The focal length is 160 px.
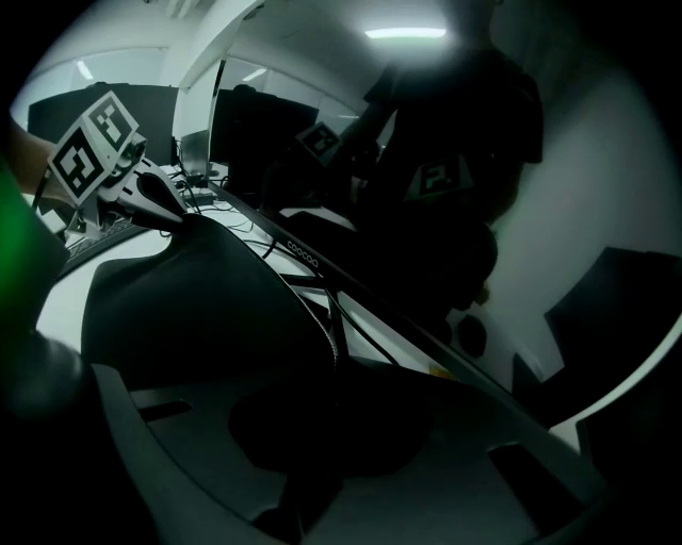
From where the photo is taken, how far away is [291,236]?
15.8cm

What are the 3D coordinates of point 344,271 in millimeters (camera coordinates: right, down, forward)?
(5, -3, 135)

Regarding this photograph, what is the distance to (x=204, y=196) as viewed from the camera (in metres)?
0.410

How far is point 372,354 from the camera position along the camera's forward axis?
0.208 metres

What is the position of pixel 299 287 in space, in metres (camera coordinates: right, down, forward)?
(-0.064, 0.021, 0.259)

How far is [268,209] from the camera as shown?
165 mm

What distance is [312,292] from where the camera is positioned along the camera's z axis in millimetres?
258

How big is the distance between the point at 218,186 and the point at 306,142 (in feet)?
0.724

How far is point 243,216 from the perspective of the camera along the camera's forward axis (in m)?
0.426

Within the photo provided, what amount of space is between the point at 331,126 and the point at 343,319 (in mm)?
227

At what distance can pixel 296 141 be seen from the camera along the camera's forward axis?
0.114m

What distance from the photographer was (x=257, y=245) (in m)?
0.330

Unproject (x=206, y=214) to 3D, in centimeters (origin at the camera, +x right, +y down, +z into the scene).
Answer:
(-38.8, -17.8, 37.5)

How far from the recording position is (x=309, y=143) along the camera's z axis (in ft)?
0.356
